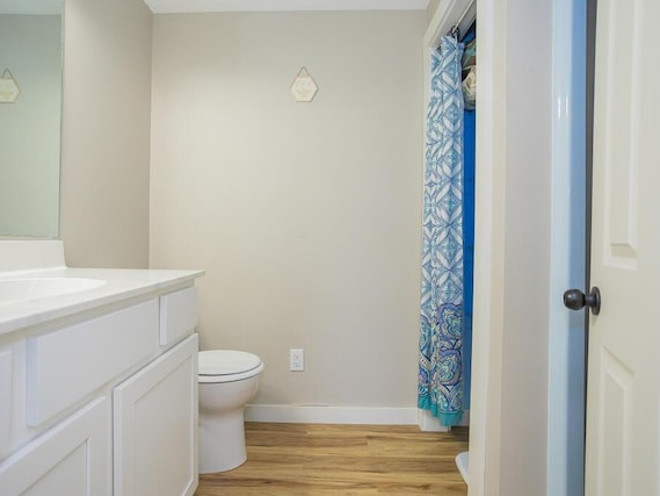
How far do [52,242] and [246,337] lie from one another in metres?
1.09

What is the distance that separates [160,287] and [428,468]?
1472 mm

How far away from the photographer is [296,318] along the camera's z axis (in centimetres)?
214

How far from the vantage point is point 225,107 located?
2.12m

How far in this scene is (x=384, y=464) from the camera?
176 centimetres

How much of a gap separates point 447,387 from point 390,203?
39.5 inches

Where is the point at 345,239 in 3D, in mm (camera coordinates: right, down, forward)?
(83, -47, 2144)

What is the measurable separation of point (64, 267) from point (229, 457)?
1.08m

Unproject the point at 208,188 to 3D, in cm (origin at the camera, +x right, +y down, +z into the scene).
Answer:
(-70, -34, 212)

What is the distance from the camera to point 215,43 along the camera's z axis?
6.92 feet

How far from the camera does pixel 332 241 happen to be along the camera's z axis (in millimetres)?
2141

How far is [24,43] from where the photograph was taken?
1.26 meters

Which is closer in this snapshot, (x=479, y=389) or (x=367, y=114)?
(x=479, y=389)

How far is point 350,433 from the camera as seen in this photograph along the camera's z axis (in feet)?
6.64

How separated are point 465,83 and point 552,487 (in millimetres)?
1767

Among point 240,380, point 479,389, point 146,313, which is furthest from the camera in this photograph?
point 240,380

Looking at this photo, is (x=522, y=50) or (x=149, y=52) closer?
(x=522, y=50)

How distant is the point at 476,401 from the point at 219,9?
230 cm

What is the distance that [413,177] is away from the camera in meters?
2.15

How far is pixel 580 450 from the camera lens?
1.03 m

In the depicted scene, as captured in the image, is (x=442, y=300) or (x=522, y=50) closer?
(x=522, y=50)

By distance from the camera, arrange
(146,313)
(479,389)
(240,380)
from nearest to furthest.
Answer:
(146,313) → (479,389) → (240,380)

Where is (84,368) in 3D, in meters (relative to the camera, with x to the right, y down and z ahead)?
(-0.49, 0.24, 0.73)
